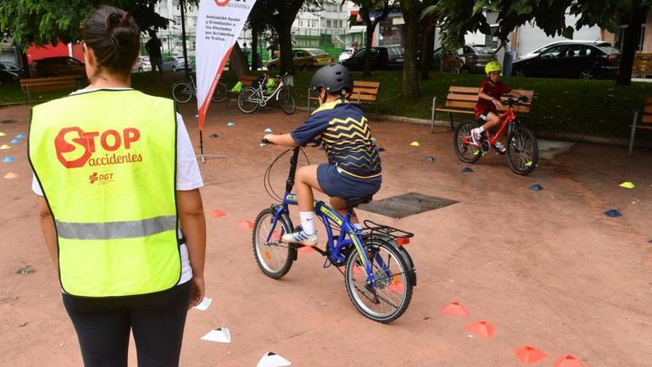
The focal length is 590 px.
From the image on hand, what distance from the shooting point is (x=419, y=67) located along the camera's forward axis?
70.2 ft

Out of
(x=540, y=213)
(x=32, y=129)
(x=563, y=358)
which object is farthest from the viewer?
(x=540, y=213)

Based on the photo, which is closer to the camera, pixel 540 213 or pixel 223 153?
pixel 540 213

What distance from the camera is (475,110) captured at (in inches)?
359

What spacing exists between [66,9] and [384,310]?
12.0 m

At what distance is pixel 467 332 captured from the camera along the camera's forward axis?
4.05 m

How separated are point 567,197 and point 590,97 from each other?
27.6 feet

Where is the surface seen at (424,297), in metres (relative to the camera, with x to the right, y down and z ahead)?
(0.77, 0.89, 4.62)

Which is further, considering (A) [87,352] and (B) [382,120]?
(B) [382,120]

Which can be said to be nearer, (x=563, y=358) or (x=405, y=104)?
(x=563, y=358)

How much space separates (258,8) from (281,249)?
18.8m

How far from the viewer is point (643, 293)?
15.4 ft

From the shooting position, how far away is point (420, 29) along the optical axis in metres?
21.0

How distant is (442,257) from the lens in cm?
547

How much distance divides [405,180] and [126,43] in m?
6.76

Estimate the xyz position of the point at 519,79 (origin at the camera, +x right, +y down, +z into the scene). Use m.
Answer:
(6.60, -3.57, 20.33)

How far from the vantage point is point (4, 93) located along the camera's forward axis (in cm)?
2129

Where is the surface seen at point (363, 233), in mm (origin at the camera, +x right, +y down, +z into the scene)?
(265, 357, 4168)

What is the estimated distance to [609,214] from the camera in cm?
671

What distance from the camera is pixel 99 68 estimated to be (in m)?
1.93

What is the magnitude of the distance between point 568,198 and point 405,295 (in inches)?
168

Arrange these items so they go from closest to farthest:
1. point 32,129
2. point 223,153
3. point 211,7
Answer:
point 32,129, point 211,7, point 223,153

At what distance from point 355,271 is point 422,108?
1053cm
